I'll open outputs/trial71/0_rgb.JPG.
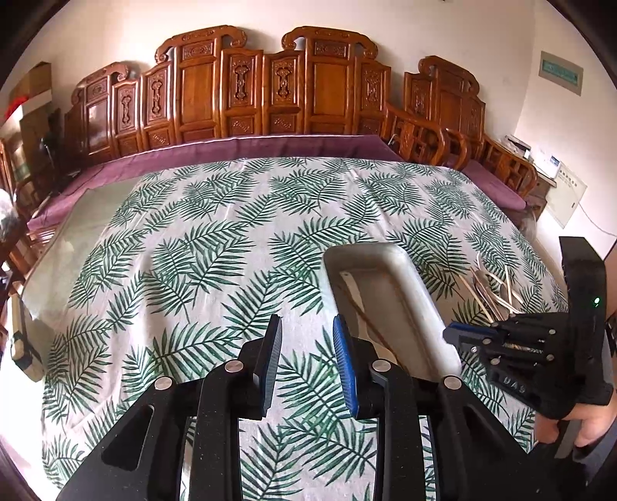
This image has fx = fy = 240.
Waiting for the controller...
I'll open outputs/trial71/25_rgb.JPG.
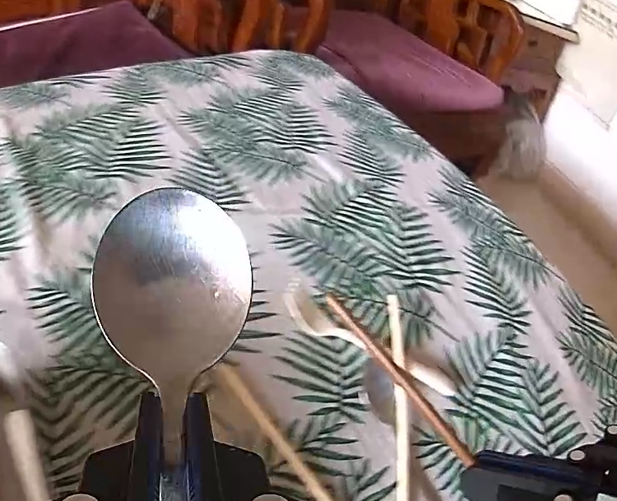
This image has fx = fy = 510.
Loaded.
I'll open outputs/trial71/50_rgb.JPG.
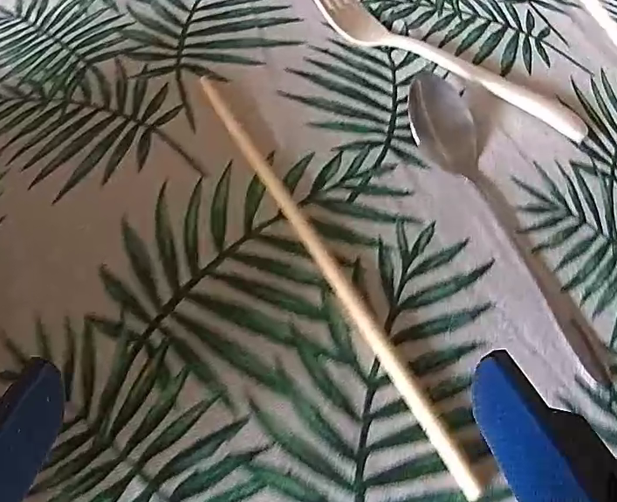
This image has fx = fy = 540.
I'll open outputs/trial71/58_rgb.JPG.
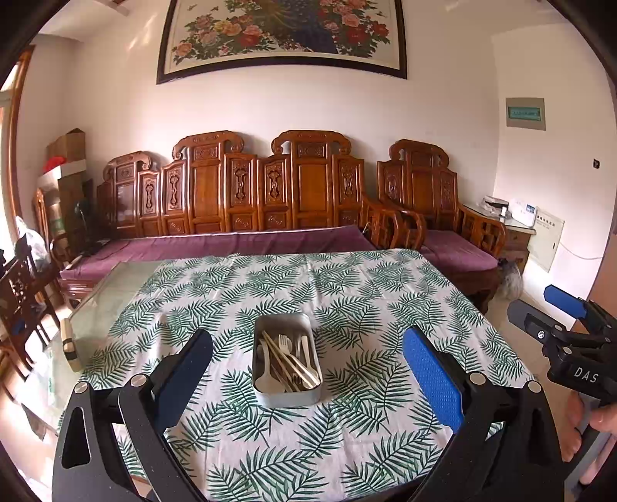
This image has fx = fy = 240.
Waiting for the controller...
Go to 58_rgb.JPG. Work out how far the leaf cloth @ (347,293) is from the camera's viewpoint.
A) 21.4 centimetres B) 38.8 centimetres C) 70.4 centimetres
C
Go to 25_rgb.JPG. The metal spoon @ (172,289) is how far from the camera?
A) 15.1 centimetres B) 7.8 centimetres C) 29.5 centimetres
A
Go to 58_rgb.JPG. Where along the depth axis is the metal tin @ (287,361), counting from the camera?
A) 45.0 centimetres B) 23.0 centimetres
A
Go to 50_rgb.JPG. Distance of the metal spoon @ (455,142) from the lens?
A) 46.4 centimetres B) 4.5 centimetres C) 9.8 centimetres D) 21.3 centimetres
D
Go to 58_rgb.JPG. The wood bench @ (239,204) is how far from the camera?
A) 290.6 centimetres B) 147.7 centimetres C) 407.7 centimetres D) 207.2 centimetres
B
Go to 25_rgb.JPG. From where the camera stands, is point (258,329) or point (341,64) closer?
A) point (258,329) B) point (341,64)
A
